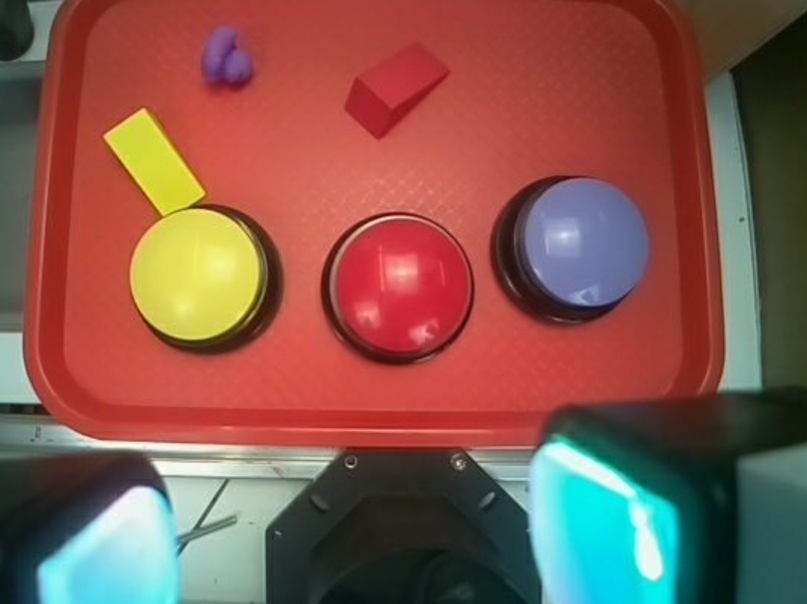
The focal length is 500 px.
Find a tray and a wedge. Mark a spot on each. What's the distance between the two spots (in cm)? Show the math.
Tray: pixel (683, 164), depth ≈ 29.9 cm
Wedge: pixel (398, 86), depth ≈ 28.7 cm
Offset across the image ≈ 18.4 cm
Depth offset = 29.9 − 28.7 = 1.2 cm
Total distance = √(offset across the image² + depth offset²) = √(18.4² + 1.2²) = 18.4 cm
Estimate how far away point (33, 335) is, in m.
0.273
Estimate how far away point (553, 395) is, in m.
0.290
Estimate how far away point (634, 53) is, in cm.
31.1
